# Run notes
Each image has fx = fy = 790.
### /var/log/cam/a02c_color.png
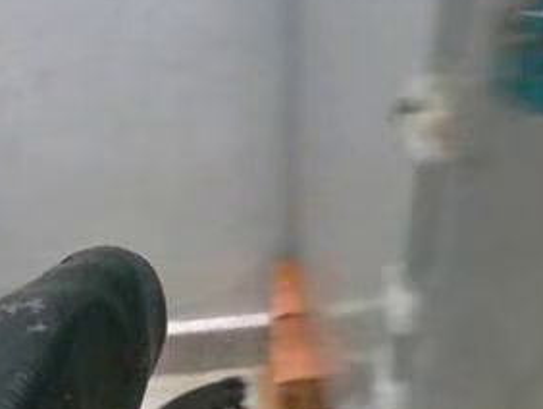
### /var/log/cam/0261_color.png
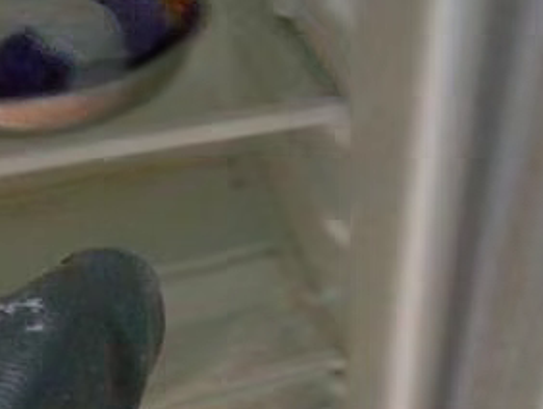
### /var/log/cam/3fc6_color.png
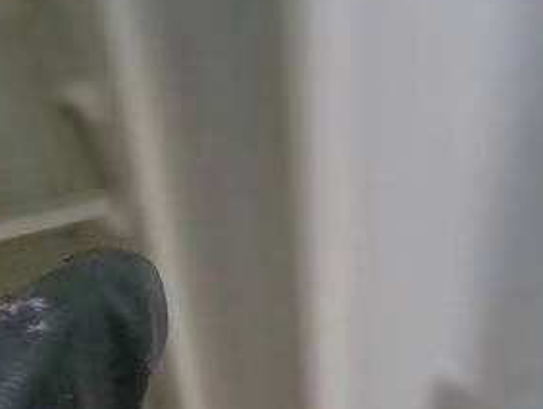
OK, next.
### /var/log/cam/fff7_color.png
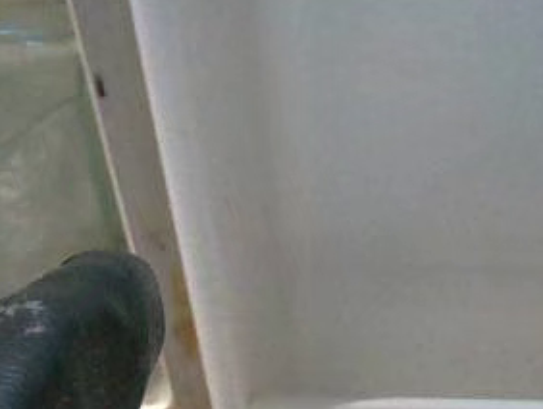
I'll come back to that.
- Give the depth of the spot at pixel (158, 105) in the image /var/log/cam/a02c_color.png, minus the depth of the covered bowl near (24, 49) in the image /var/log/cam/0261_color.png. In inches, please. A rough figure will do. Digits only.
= 19
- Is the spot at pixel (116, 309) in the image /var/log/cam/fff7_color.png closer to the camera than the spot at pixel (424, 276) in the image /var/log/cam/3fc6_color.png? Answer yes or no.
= Yes
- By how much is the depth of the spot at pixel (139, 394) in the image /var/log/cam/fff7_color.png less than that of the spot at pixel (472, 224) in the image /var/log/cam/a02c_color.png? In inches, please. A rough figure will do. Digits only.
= 10
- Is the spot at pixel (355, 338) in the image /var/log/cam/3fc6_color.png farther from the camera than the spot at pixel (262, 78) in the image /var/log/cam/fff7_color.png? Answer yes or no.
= No
